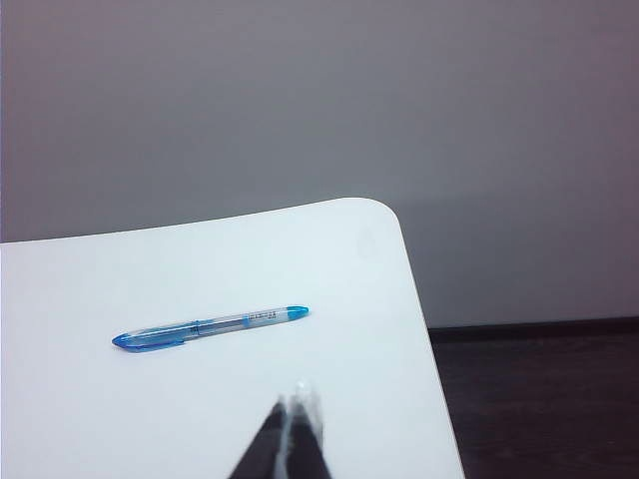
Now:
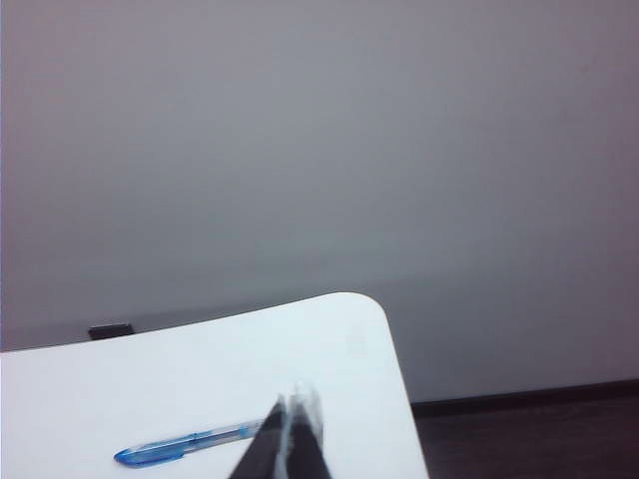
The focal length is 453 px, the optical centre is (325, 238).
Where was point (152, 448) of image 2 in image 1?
[152, 333]
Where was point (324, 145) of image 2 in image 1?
[343, 45]
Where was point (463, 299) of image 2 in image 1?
[478, 225]
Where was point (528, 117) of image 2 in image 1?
[570, 22]
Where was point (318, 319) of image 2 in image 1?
[327, 222]
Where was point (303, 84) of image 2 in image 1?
out of view
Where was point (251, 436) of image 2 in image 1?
[253, 327]
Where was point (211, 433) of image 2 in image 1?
[213, 321]
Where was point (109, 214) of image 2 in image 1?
[113, 114]
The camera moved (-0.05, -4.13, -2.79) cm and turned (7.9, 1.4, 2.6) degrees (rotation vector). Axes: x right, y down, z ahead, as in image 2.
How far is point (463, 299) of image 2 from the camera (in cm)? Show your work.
In image 1: (478, 225)
Lens distortion: small
With the camera's turn undone = (478, 225) rotated by (-7.9, -1.4, -2.6) degrees = (467, 281)
Parallax in y = 281 − 299 = -18 px
Pixels from centre = 281 − 238 = 43 px
Depth = (focal length × move down − pixels from centre × move ahead) ÷ parallax = (453 × (-4.13) − 43 × (-2.79)) ÷ (-18) = (-1870.89 − (-119.97)) ÷ (-18) = -1750.92 ÷ (-18) = 97.3 cm
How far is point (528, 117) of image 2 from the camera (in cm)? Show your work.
In image 1: (570, 22)
Lens distortion: small
With the camera's turn undone = (570, 22) rotated by (-7.9, -1.4, -2.6) degrees = (535, 87)
Parallax in y = 87 − 117 = -30 px
Pixels from centre = 87 − 238 = -151 px
Depth = (focal length × move down − pixels from centre × move ahead) ÷ parallax = (453 × (-4.13) − (-151) × (-2.79)) ÷ (-30) = (-1870.89 − 421.29) ÷ (-30) = -2292.18 ÷ (-30) = 76.4 cm
